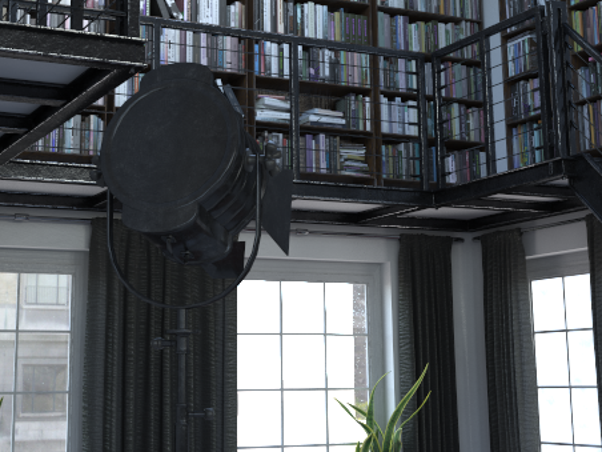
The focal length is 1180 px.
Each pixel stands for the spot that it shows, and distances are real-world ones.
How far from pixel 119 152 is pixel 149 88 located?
152 mm

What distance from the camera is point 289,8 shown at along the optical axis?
24.4ft

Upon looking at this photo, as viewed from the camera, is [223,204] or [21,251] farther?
[21,251]

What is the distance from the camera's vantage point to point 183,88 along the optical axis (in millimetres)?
2444

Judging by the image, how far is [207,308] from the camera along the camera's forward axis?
23.1ft

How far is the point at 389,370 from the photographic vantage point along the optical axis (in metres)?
7.80

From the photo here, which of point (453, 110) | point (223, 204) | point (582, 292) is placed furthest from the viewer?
point (453, 110)

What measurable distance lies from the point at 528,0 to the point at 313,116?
152cm

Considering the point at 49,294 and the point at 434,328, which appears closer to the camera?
the point at 49,294

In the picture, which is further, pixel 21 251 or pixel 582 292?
pixel 582 292

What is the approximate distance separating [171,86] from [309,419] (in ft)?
17.6

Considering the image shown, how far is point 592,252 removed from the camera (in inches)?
273

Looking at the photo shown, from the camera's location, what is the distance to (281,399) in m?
7.49

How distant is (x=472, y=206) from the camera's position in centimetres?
702

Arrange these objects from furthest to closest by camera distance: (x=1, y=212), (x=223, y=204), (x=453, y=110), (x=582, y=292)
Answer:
(x=453, y=110), (x=582, y=292), (x=1, y=212), (x=223, y=204)

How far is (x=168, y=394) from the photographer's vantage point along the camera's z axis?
6.88m

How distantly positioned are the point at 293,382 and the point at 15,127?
3.36 meters

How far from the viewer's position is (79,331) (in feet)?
22.7

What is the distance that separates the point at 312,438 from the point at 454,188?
1921 millimetres

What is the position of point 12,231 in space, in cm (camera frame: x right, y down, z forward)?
(-164, 3, 669)

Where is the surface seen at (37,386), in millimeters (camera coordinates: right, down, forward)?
(-1503, 908, 6804)

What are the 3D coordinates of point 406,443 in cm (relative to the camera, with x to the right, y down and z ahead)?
(67, 137, 766)

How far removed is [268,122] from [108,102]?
3.28 feet
